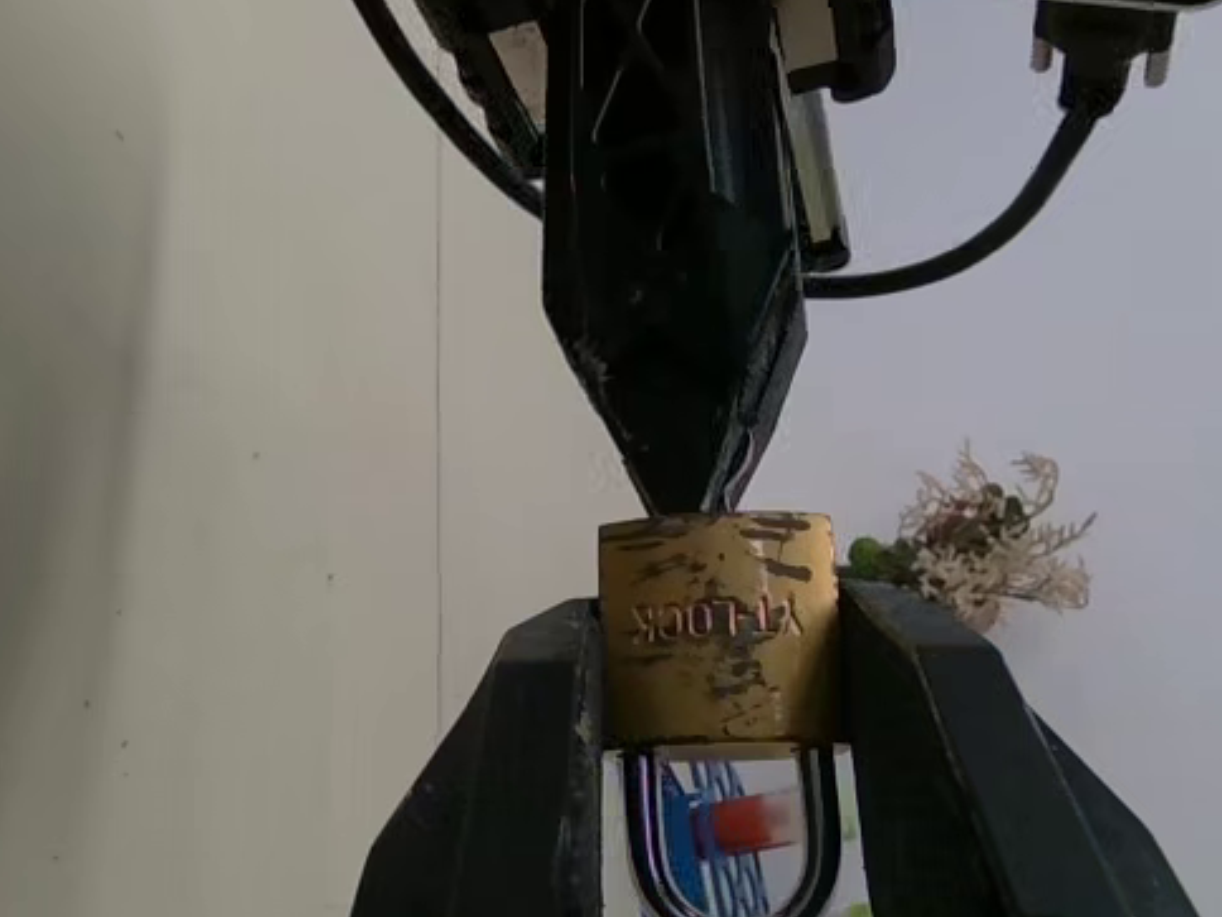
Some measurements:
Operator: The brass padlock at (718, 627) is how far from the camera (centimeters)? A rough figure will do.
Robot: 9 centimeters.
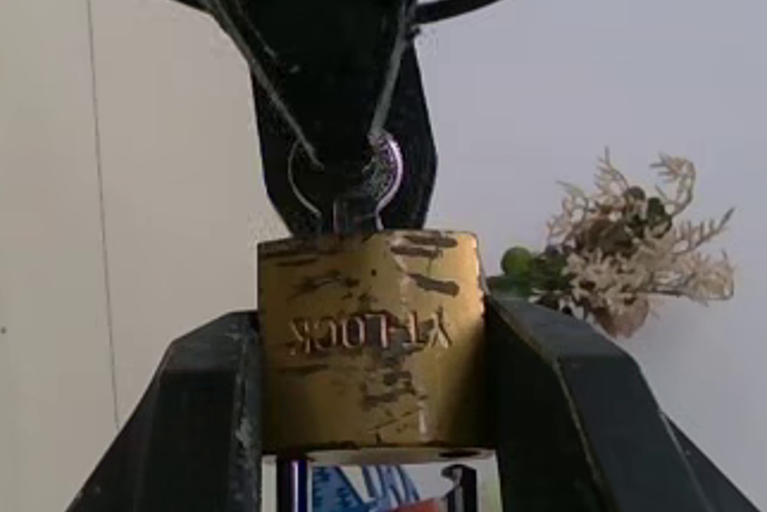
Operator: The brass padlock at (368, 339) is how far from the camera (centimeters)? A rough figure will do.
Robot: 9 centimeters.
